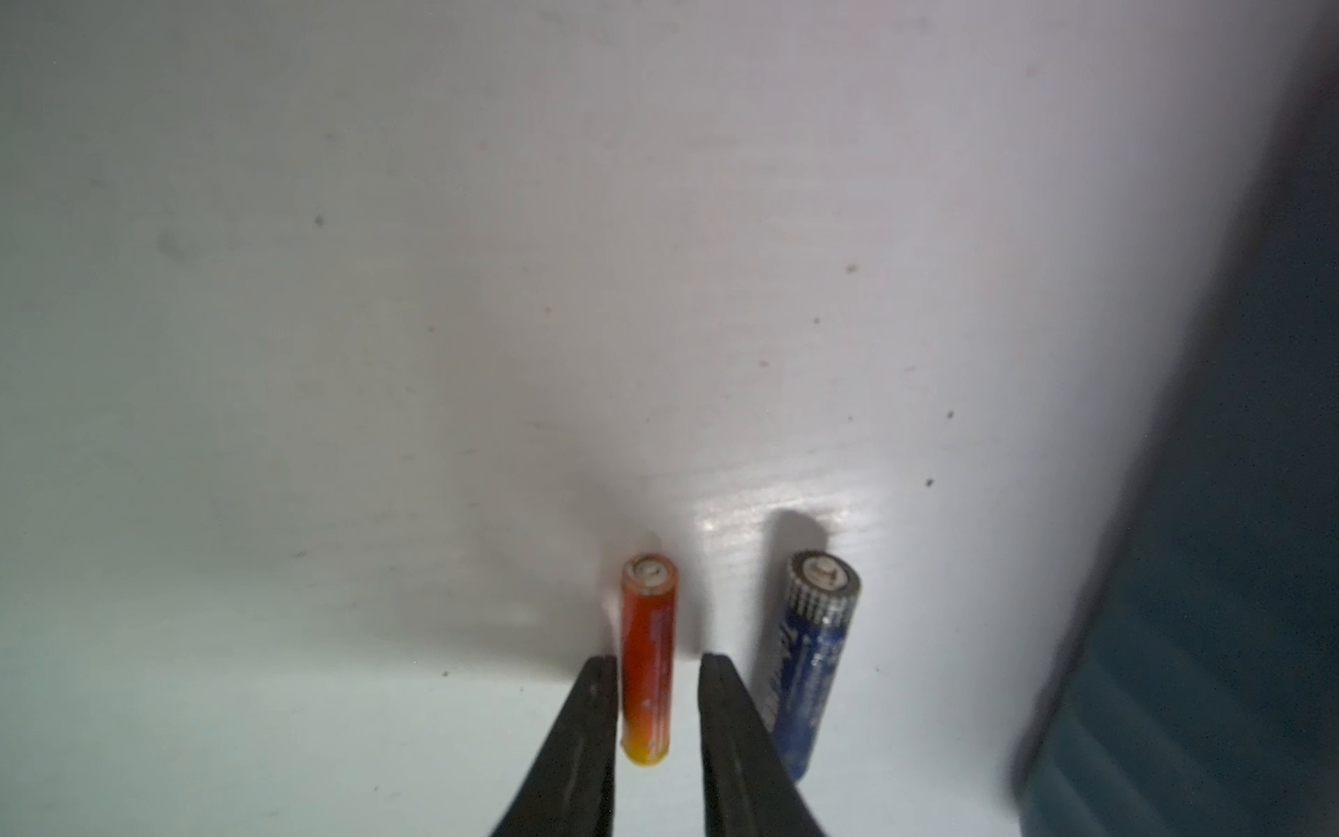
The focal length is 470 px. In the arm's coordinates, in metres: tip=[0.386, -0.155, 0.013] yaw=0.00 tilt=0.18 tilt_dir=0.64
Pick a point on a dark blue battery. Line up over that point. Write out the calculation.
Dark blue battery: at (812, 653)
Going straight down, the gripper lands at: (664, 679)
Offset right in the picture ≈ 0.027 m
Offset up in the picture ≈ 0.011 m
Picture right, in the arm's axes = (cos(yaw), sin(yaw)) = (cos(0.00), sin(0.00)) = (1.000, 0.000)
Picture up, in the arm's axes = (-sin(yaw), cos(yaw)) = (0.000, 1.000)
Move = offset right × picture right + offset up × picture up = 0.027 × (1.000, 0.000) + 0.011 × (0.000, 1.000) = (0.027, 0.011) m
New position = tip + move = (0.386, -0.155) + (0.027, 0.011) = (0.413, -0.144) m
Distance to move = √(0.027² + 0.011²) = 0.029 m
Lined up already (within 0.02 m)? 0.029 ≥ 0.02, so no
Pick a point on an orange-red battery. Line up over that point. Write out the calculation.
Orange-red battery: at (648, 653)
Going straight down, the gripper lands at: (664, 679)
Offset right in the picture ≈ -0.003 m
Offset up in the picture ≈ 0.012 m
Picture right, in the arm's axes = (cos(yaw), sin(yaw)) = (cos(0.00), sin(0.00)) = (1.000, 0.000)
Picture up, in the arm's axes = (-sin(yaw), cos(yaw)) = (0.000, 1.000)
Move = offset right × picture right + offset up × picture up = -0.003 × (1.000, 0.000) + 0.012 × (0.000, 1.000) = (-0.003, 0.012) m
New position = tip + move = (0.386, -0.155) + (-0.003, 0.012) = (0.383, -0.143) m
Distance to move = √((-0.003)² + 0.012²) = 0.012 m
Lined up already (within 0.02 m)? 0.012 < 0.02, so yes
